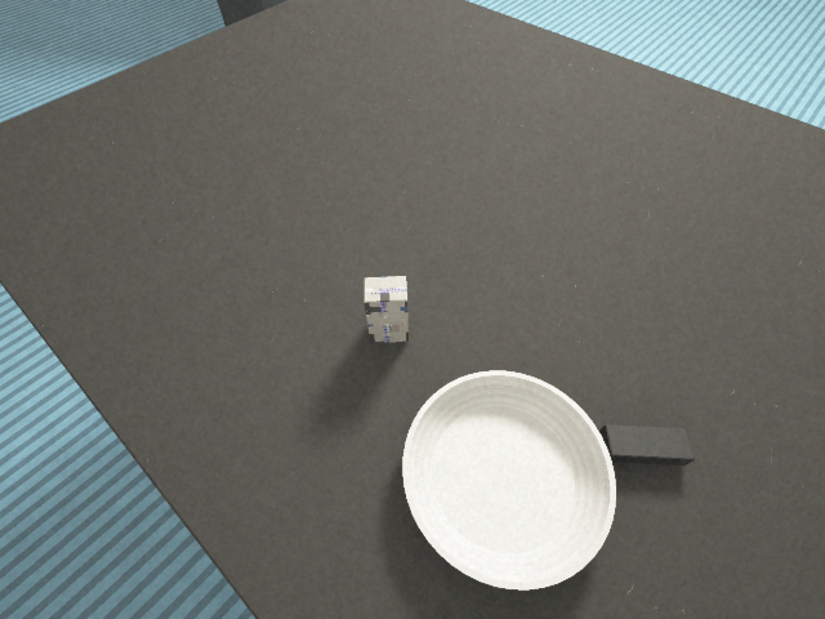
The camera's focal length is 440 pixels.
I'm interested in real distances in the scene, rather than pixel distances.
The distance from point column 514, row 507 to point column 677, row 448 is 12.4 cm.
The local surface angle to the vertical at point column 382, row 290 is 90 degrees.
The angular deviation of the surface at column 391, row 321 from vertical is 0 degrees.
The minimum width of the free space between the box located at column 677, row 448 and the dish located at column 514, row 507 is 0.7 cm.
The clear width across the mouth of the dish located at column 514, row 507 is 13.6 cm.
